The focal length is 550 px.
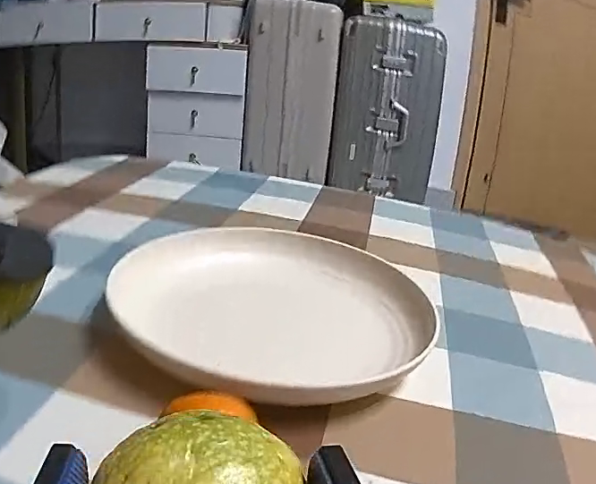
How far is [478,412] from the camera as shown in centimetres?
29.7

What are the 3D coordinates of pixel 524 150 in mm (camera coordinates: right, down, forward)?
(1227, -515, 2758)

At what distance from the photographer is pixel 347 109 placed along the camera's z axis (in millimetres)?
2045

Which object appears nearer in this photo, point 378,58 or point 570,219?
point 378,58

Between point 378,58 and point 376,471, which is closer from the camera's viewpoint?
point 376,471

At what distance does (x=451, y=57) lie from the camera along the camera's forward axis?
2.635m

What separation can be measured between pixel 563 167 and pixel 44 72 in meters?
2.844

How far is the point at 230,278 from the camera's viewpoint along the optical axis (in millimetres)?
403

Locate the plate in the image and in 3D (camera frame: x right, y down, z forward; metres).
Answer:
(270,326), at (-0.017, 0.054, 0.350)

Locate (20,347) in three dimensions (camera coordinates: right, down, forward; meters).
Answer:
(-0.163, 0.060, 0.290)

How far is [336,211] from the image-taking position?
0.621m

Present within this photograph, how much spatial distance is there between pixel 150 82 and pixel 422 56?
3.536ft

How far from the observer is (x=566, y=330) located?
1.387 ft

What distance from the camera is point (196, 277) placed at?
397 millimetres

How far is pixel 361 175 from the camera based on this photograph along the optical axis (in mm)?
2096

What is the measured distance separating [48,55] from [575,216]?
9.850ft

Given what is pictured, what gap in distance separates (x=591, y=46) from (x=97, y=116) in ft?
8.857

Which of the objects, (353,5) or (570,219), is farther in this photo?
(570,219)
